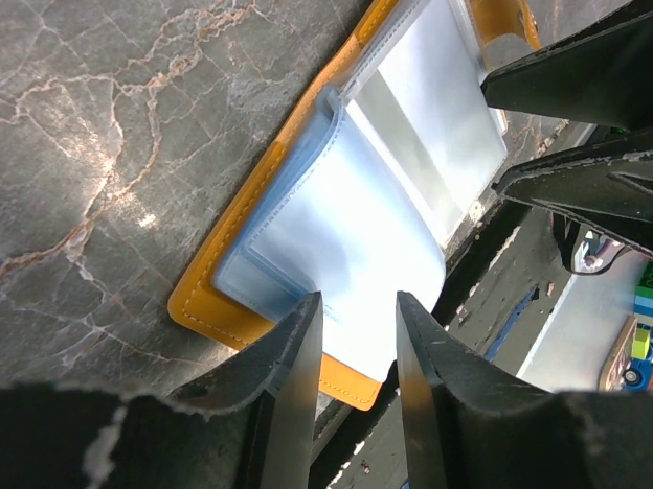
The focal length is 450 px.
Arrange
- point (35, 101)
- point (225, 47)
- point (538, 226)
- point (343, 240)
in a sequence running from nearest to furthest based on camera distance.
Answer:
point (35, 101) < point (225, 47) < point (343, 240) < point (538, 226)

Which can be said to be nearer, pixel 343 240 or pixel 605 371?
pixel 343 240

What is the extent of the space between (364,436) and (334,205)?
11.8cm

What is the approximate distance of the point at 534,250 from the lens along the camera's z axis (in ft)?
0.995

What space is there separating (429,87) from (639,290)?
0.645m

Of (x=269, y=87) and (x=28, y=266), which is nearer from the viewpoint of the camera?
(x=28, y=266)

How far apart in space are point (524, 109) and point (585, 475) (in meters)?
0.185

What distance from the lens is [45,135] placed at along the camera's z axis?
0.097m

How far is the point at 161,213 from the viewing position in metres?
0.118

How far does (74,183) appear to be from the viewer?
10.3 centimetres

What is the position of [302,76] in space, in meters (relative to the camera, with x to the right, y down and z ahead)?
(-0.007, -0.051, 0.140)

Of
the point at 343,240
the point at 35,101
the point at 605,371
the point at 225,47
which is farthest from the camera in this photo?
the point at 605,371

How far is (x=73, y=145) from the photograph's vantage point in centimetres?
10.1

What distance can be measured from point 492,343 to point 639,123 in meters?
0.156

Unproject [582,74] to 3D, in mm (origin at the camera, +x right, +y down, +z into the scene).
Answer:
(100, -67, 169)

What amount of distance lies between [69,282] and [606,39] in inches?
7.35

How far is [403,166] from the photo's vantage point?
0.547ft

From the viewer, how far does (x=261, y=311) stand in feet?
0.453

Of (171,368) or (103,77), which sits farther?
(171,368)

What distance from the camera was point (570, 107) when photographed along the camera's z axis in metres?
0.183

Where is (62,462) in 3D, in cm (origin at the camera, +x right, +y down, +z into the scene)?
(-1.8, 1.5, 3.1)

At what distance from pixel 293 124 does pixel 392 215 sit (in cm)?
5.0

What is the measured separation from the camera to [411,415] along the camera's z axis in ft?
0.314
